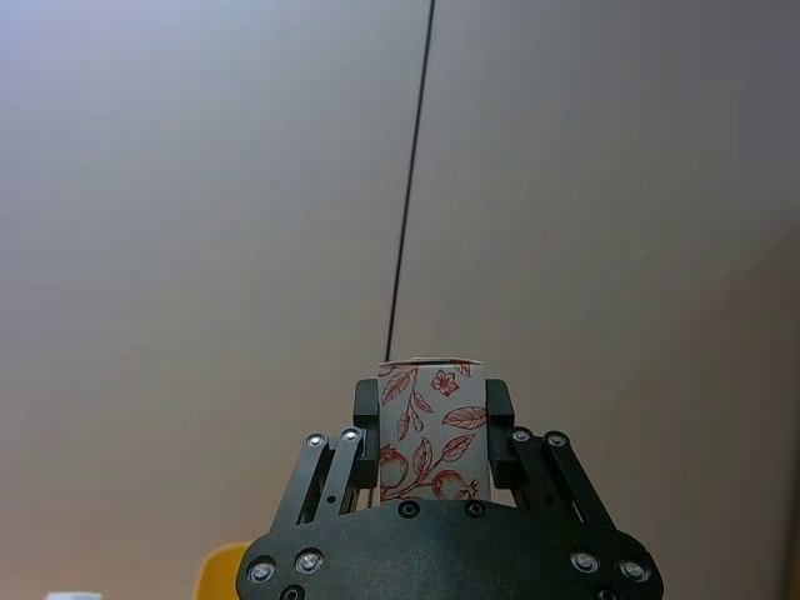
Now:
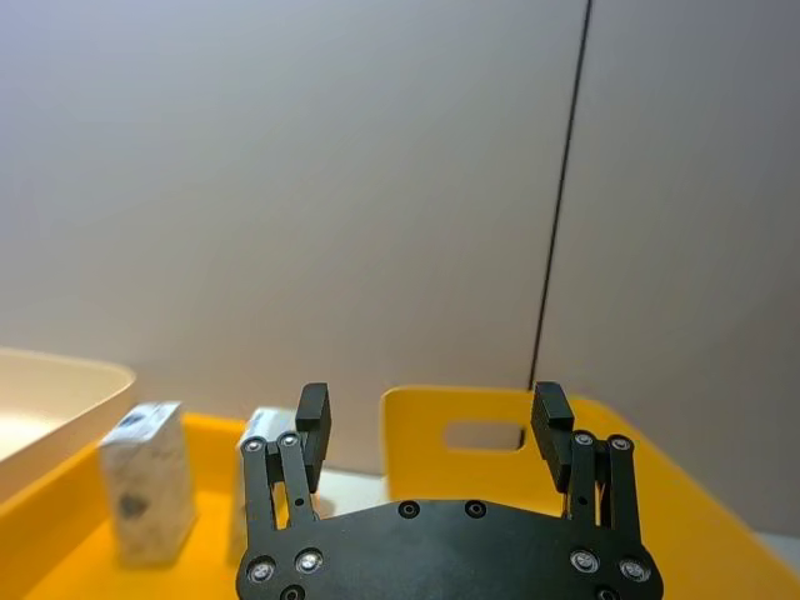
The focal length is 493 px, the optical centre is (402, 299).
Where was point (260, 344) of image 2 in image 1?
[74, 500]
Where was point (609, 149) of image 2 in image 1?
[432, 305]
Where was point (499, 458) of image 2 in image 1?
out of view
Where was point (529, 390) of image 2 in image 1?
hidden
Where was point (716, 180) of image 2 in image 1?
[523, 334]
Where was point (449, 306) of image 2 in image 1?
[285, 452]
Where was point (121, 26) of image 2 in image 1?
out of view
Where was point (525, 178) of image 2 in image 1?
[358, 329]
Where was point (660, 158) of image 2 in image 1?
[476, 314]
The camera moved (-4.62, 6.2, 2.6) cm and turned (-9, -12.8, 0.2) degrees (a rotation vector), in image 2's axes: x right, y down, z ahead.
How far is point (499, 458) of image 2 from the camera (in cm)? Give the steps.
In image 1: out of view, so can't triangulate
Depth by eye ~ 45.5 cm
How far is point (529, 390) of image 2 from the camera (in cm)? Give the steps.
In image 1: hidden, so can't triangulate
Depth by eye ~ 46.8 cm
